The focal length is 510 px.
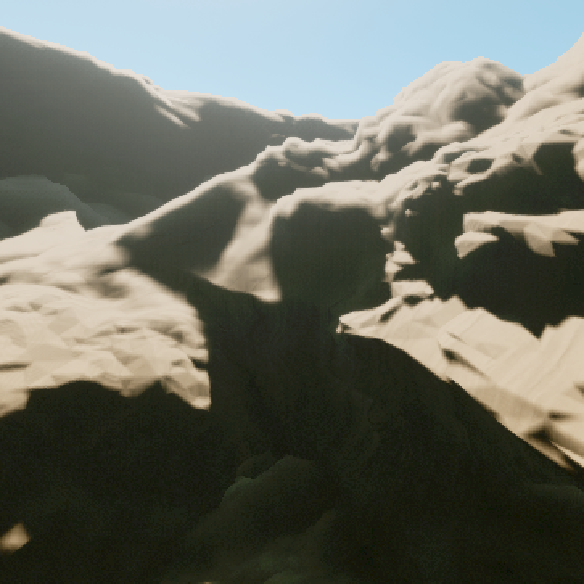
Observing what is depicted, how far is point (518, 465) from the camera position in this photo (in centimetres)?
1242

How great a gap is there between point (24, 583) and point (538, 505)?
13549mm

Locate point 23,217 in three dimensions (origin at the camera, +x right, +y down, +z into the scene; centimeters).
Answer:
(-1534, -453, 3120)

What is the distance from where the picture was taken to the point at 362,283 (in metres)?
20.2

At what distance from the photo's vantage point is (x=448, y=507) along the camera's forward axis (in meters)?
15.7

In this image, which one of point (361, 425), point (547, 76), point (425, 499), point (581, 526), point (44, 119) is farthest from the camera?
point (44, 119)

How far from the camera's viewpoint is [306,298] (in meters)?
21.3

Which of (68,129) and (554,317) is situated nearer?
(554,317)

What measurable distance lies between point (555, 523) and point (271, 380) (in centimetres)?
1205

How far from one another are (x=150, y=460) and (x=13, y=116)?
35.1 metres

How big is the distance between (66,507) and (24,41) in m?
36.1

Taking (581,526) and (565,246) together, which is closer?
(565,246)

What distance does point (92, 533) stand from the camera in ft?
54.3

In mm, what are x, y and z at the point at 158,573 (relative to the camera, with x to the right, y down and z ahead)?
(-3785, 8087, 16913)

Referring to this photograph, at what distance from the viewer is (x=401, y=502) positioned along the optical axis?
668 inches

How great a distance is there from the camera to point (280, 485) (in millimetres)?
19650

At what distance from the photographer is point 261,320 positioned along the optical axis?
23.3m

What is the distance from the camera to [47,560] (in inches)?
618

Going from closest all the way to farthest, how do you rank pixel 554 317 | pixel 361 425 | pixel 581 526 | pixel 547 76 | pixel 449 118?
pixel 554 317 → pixel 581 526 → pixel 361 425 → pixel 547 76 → pixel 449 118

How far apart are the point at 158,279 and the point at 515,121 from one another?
18271 millimetres

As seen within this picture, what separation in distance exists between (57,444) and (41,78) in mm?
33831

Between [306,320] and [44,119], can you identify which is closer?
[306,320]

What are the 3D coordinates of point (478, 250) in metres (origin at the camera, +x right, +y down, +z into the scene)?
(5.74, -1.33, 15.20)
